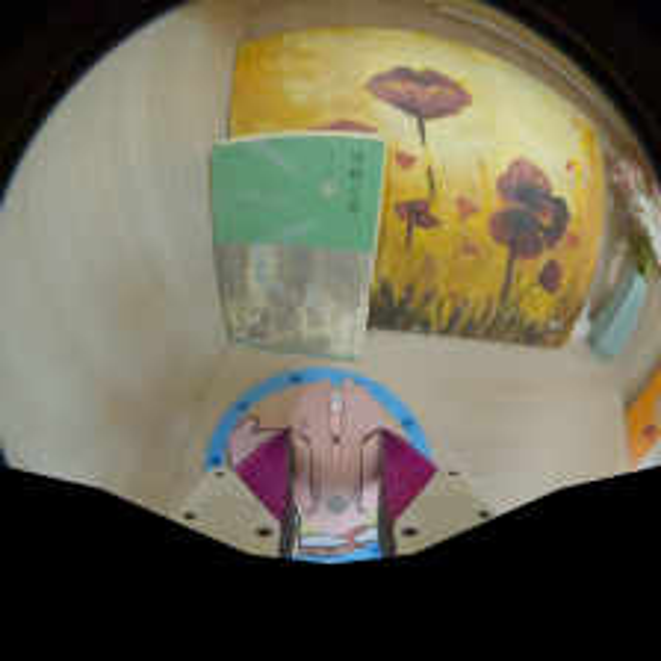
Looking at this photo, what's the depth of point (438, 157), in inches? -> ~7.8 in
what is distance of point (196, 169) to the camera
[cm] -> ~18.6 cm
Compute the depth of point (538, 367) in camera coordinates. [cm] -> ~27.4 cm
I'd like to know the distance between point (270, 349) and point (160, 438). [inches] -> ~6.7 in
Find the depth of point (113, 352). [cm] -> ~13.4 cm
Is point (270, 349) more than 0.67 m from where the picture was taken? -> no
